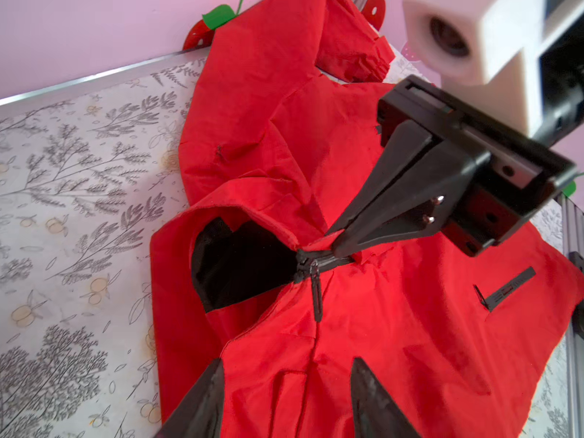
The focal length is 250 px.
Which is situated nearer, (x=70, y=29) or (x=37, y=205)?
(x=37, y=205)

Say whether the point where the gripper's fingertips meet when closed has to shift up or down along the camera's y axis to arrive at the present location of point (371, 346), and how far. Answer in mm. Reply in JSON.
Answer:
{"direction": "down", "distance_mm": 63}

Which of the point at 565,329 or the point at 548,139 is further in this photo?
the point at 565,329

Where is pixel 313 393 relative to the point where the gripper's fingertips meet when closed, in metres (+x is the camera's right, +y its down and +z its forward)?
(0.016, 0.072, 0.090)

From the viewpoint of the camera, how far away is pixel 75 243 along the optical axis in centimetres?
20.8

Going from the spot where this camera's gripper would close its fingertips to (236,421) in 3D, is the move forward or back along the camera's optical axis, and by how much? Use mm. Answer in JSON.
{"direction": "forward", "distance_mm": 62}

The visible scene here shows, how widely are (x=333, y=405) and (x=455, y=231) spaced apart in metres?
0.14

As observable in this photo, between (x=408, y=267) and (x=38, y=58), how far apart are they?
1.449 feet

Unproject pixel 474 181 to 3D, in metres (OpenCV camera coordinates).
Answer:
(0.092, -0.018, 0.124)

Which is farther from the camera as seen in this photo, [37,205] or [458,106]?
[37,205]

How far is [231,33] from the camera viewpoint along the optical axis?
1.160ft

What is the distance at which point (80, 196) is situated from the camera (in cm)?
22.4

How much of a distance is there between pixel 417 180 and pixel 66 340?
25.8 cm

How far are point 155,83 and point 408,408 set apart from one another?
43.0cm

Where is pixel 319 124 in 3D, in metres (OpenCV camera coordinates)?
(0.033, -0.105, 0.295)

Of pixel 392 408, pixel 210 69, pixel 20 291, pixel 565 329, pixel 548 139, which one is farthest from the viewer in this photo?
pixel 565 329

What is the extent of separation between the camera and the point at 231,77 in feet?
1.05

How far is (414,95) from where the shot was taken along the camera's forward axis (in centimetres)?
14.7

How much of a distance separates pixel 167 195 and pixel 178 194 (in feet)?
0.03

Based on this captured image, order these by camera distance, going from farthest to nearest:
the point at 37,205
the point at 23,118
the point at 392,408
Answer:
the point at 23,118 → the point at 37,205 → the point at 392,408

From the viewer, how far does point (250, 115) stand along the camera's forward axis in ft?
0.98

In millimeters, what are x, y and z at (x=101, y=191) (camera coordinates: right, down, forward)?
(-179, -24, 232)

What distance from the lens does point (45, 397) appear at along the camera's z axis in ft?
0.54

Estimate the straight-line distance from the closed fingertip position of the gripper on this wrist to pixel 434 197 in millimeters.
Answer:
102

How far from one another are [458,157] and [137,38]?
1.192 feet

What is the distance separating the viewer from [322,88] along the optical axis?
0.31m

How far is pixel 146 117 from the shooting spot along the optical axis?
28.2 cm
